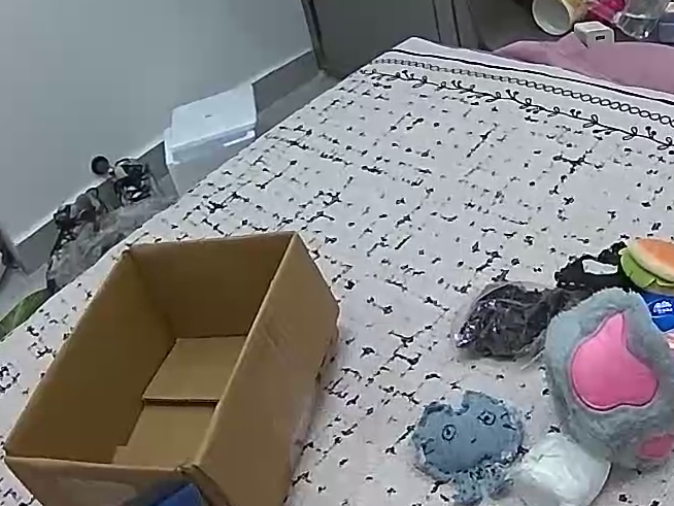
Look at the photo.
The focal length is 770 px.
the pink ear at pixel (606,376) how wide
Answer in a sentence.
The pink ear at pixel (606,376) is approximately 0.035 m in width.
I want to know how far the pink ear at pixel (606,376) is from the cardboard box at pixel (188,367). Answer in a sentence.
The estimated distance from the cardboard box at pixel (188,367) to the pink ear at pixel (606,376) is 0.327 m.
Work out whether the pink ear at pixel (606,376) or the cardboard box at pixel (188,367) is the more distant one. Answer in a sentence.
In this photo, of the pink ear at pixel (606,376) and the cardboard box at pixel (188,367), the more distant one is the cardboard box.
